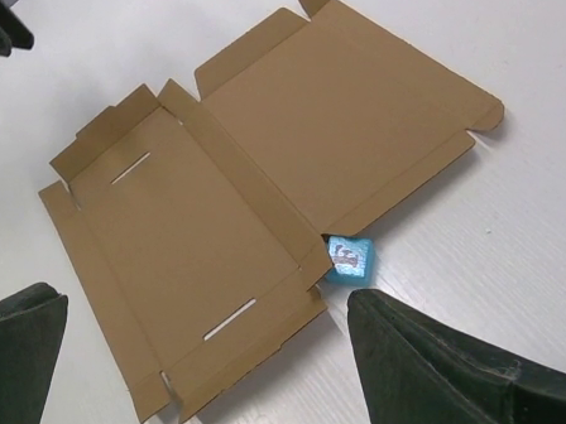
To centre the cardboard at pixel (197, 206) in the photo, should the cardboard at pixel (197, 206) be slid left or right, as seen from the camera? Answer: Right.
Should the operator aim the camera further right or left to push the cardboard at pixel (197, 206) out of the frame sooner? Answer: Right.
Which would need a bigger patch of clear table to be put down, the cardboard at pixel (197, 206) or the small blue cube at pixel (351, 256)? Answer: The cardboard.
